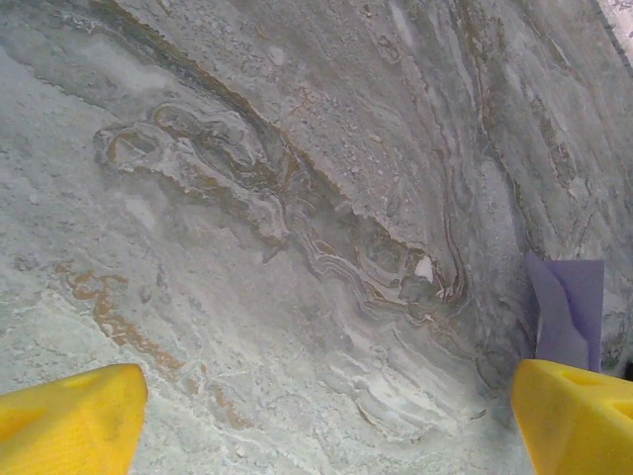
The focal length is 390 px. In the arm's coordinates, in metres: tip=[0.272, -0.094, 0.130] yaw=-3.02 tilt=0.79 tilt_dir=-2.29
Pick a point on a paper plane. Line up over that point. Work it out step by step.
Paper plane: pixel (566, 307)
Going straight down, the gripper lands at: (180, 319)
Gap right in the image ~ 0.347 m
Gap up in the image ~ -0.018 m, after correcting for the viewing angle (in raw pixels, the point is above the landing spot)
Image right, in the arm's axes = (cos(yaw), sin(yaw)) = (cos(-3.02), sin(-3.02)) = (-0.993, -0.121)
Image up, in the arm's axes = (-sin(yaw), cos(yaw)) = (0.121, -0.993)
Move = gap right * image right + gap up * image up = 0.347 * (-0.993, -0.121) + (-0.018) * (0.121, -0.993) = (-0.347, -0.024) m
Target = tip + move = (0.272, -0.094) + (-0.347, -0.024) = (-0.075, -0.118) m
Length of the move = sqrt((-0.347)**2 + (-0.024)**2) = 0.348 m
Lined up before the move (within 0.02 m)? 0.348 >= 0.02, so no
